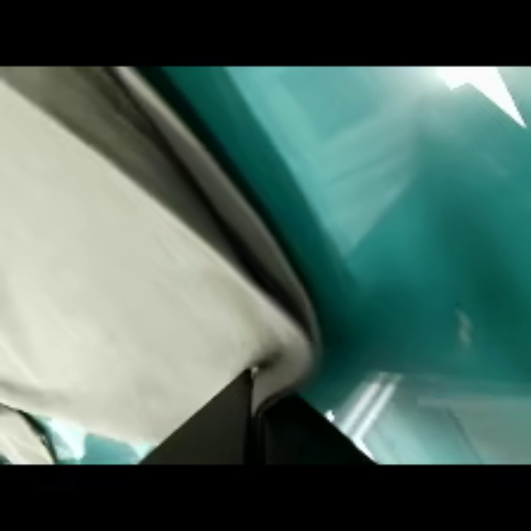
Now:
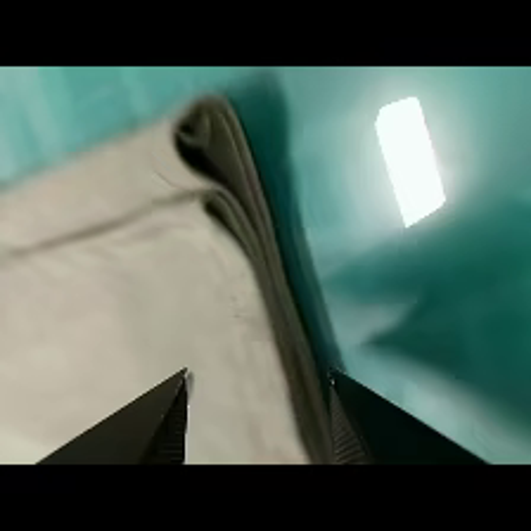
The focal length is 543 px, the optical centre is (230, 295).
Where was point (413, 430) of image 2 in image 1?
on the gripper
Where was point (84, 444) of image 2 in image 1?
on the gripper
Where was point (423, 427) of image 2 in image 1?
on the gripper
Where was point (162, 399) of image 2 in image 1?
on the gripper
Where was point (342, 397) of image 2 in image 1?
on the gripper
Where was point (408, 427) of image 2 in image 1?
on the gripper
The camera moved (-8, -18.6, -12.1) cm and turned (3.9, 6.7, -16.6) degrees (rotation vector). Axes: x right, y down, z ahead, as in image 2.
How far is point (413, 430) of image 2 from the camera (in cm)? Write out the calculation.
Match in image 1: it moves with the camera, so can't triangulate
Depth by eye ≈ 11.9 cm
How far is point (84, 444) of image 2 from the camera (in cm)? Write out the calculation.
Match in image 1: it moves with the camera, so can't triangulate
Depth by eye ≈ 11.7 cm
